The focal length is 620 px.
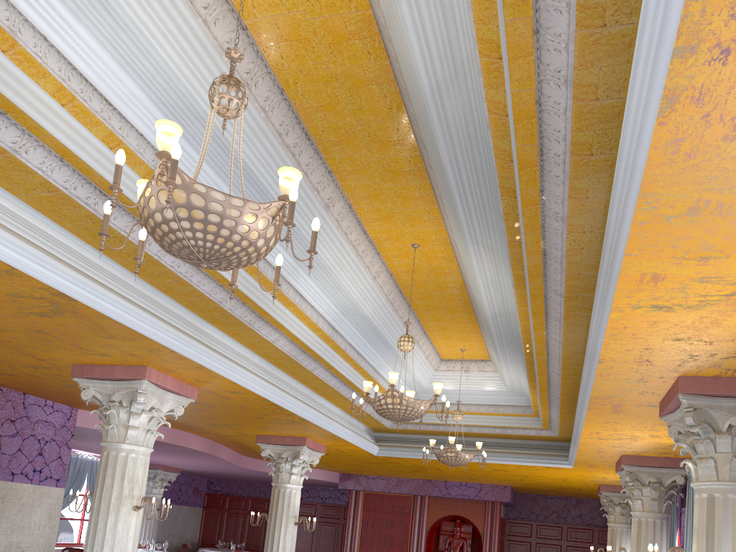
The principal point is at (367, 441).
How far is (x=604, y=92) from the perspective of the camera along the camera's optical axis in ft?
9.51

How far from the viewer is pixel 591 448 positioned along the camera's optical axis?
9.57 m

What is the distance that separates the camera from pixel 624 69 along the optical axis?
2.75 m

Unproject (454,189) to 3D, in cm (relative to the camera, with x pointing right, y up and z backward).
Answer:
(70, 205, -500)

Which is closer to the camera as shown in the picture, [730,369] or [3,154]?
[3,154]

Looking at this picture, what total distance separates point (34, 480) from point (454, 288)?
7.27 m

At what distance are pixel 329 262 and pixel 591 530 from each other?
14.3 m

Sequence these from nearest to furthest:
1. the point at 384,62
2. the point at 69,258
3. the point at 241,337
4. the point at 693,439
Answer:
the point at 384,62, the point at 69,258, the point at 693,439, the point at 241,337

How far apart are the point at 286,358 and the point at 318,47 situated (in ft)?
14.0

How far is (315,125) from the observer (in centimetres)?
513

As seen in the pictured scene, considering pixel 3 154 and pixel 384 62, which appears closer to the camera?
pixel 3 154

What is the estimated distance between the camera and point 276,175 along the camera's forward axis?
5.26m

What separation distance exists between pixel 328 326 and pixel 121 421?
280 cm

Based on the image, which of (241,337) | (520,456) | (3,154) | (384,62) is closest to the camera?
(3,154)

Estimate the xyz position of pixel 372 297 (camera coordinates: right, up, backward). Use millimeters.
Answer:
(60, 1853, -7943)

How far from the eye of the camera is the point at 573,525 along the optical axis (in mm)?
18374

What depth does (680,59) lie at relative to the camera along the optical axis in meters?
1.97

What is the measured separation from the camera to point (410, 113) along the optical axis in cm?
472

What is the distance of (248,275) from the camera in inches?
246

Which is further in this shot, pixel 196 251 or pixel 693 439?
pixel 693 439

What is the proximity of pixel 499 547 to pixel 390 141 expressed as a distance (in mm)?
13993

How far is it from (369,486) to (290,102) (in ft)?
45.2

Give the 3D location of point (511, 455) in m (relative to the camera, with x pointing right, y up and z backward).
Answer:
(2.85, -0.28, -12.24)
